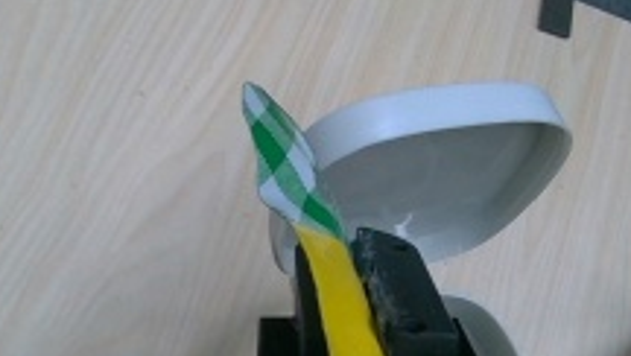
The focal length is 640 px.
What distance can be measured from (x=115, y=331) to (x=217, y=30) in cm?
18.5

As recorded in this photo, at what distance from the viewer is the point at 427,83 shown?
38.5 centimetres

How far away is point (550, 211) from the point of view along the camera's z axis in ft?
1.169

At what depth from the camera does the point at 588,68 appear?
0.415m

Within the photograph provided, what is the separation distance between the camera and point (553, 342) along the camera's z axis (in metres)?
0.317

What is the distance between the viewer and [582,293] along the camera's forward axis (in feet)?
1.098

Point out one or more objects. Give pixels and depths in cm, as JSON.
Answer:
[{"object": "lid", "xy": [436, 167], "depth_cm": 16.9}]

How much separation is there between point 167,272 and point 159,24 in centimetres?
15.2

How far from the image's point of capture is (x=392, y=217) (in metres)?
0.185

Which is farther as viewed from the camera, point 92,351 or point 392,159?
point 92,351

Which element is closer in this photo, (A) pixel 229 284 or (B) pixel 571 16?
(A) pixel 229 284

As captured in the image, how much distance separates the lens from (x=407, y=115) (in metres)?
0.139

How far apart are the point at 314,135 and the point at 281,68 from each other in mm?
246

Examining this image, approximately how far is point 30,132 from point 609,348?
315 millimetres

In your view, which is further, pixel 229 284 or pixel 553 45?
pixel 553 45

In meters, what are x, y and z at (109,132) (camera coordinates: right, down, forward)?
(-0.107, -0.023, 0.330)

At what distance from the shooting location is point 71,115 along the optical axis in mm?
331

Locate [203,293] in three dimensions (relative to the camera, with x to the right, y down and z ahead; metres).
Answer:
(-0.053, 0.055, 0.296)
